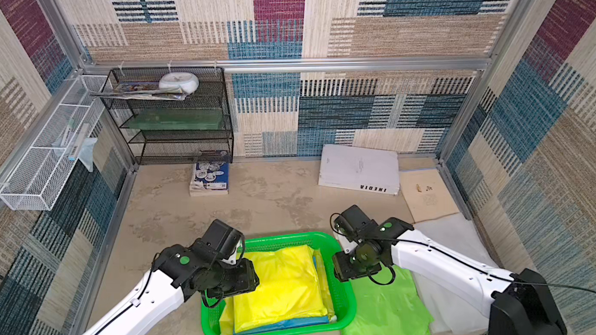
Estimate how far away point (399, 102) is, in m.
1.096
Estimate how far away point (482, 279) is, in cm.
47.7
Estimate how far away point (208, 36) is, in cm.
90.3
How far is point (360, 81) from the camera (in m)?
1.039
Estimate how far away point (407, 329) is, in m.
0.817
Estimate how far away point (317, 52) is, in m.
0.951
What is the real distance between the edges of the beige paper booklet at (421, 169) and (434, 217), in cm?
19.4
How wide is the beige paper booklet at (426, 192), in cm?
16.4
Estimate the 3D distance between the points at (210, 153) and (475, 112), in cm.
91.6
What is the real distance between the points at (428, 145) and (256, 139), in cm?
65.5
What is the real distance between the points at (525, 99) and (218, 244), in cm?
87.1
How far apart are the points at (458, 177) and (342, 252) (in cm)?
67.7
